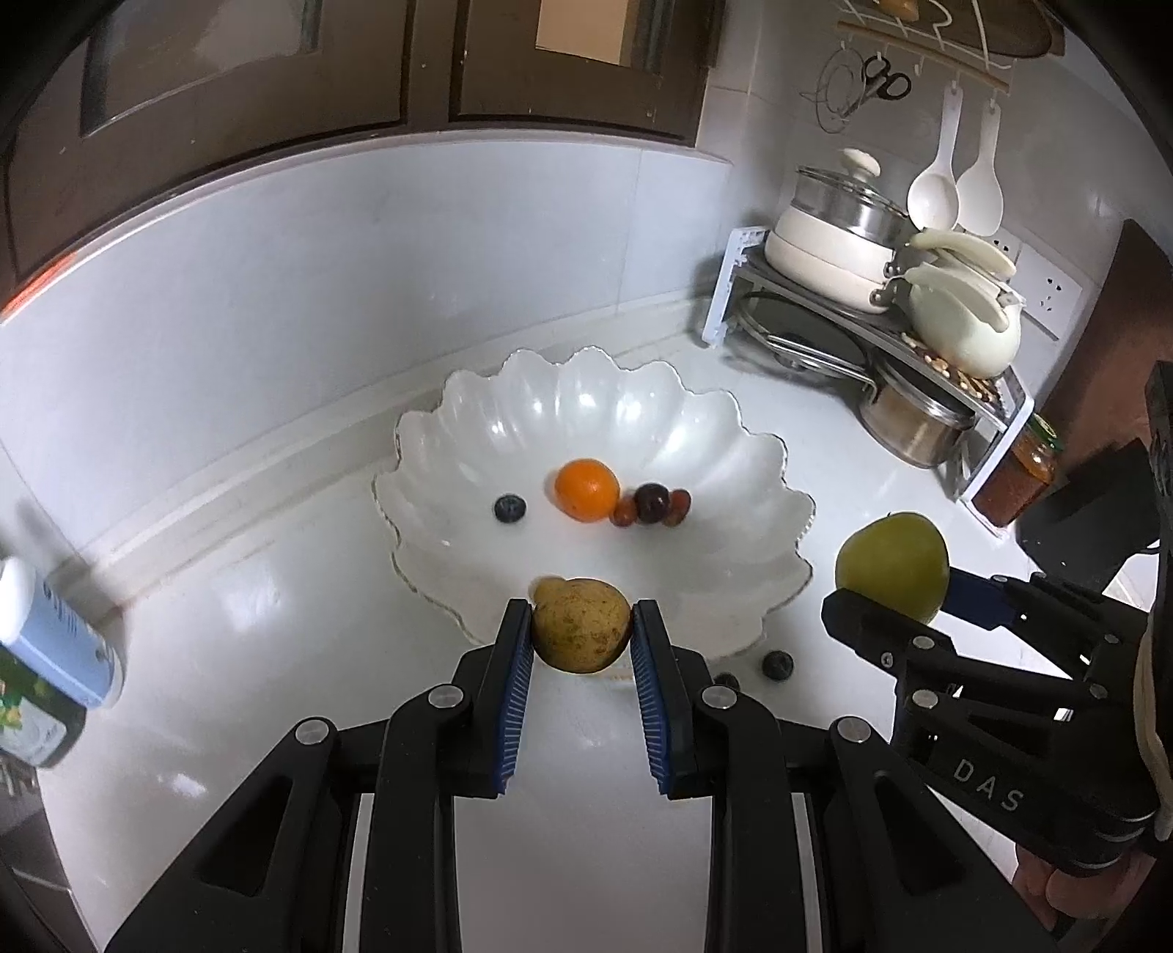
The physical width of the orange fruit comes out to 4.5 cm.
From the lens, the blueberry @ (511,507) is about 31.1 cm away.
